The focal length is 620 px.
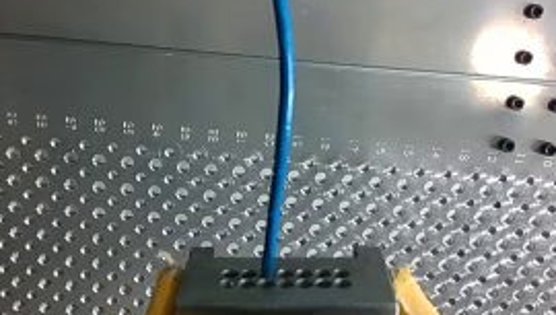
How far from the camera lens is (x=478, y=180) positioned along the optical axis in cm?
45.1

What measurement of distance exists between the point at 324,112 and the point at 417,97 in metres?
0.07

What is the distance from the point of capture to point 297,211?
0.45 meters

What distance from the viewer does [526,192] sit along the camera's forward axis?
0.45 m

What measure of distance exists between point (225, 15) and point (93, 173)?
0.480ft

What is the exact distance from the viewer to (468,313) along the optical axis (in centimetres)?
47.6

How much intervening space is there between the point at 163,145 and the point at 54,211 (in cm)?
9.6

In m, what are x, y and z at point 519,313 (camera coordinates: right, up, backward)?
(0.188, -0.121, -0.476)

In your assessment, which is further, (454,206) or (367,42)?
(454,206)

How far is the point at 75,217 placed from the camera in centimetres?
45.3

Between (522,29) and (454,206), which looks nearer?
(522,29)

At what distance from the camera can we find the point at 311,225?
0.46 metres

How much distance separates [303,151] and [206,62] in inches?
3.59

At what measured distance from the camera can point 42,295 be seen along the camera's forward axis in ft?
1.53

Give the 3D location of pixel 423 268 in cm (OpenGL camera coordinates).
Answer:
(11.0, -8.4, -46.6)

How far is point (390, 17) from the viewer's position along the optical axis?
1.390 feet

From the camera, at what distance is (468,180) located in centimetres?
45.1

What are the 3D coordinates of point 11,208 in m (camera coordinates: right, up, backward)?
(-0.195, -0.038, -0.452)

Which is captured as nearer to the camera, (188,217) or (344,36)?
(344,36)

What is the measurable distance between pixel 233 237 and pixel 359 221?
3.72 inches

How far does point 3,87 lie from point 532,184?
0.38 m
